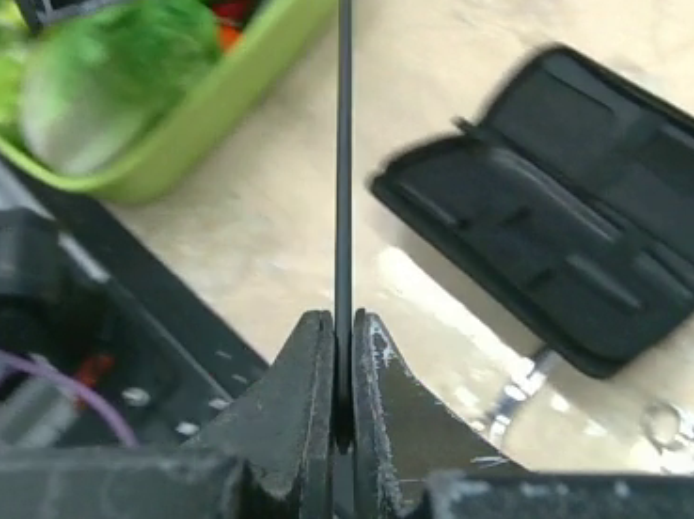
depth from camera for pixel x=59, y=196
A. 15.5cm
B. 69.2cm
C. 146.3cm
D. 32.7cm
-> B. 69.2cm
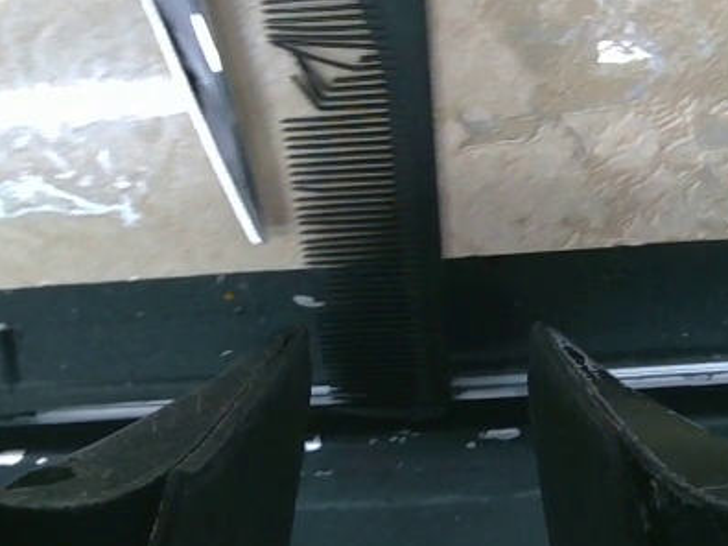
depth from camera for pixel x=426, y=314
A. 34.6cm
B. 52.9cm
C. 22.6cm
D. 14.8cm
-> D. 14.8cm
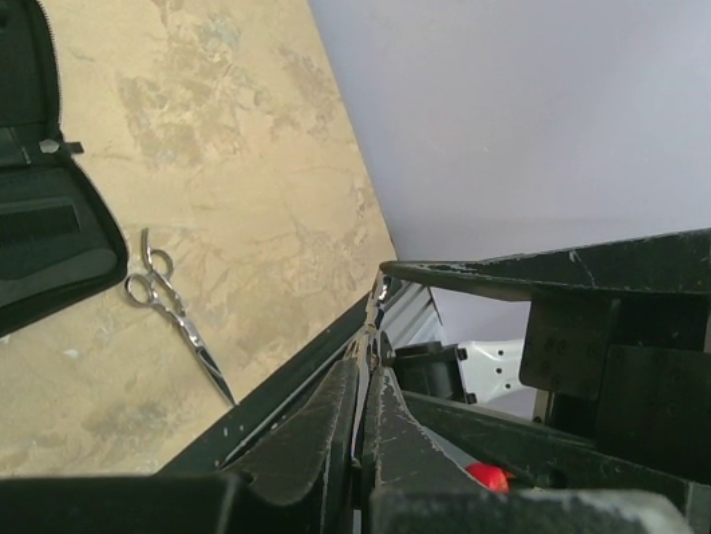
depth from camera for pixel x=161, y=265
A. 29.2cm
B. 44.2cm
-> B. 44.2cm
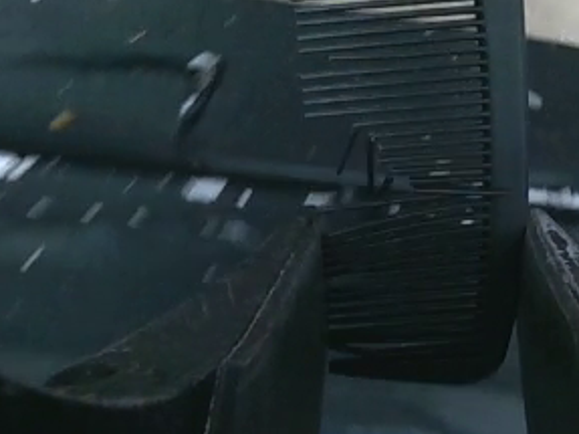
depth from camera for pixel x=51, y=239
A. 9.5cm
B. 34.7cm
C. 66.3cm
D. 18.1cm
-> D. 18.1cm
